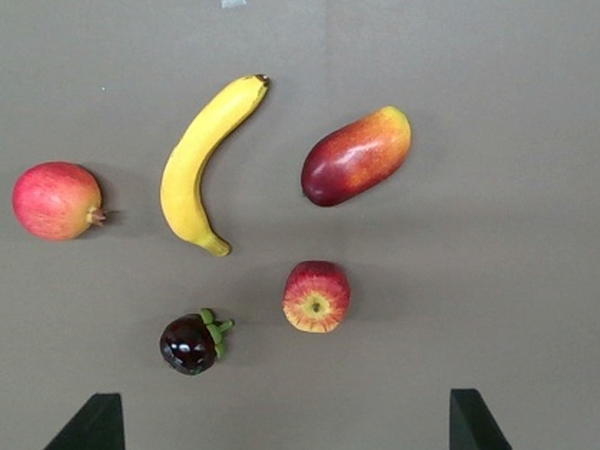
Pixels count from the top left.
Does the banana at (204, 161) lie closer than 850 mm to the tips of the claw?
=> Yes
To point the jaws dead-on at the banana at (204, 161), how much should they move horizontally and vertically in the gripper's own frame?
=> 110 mm to the left, 60 mm up
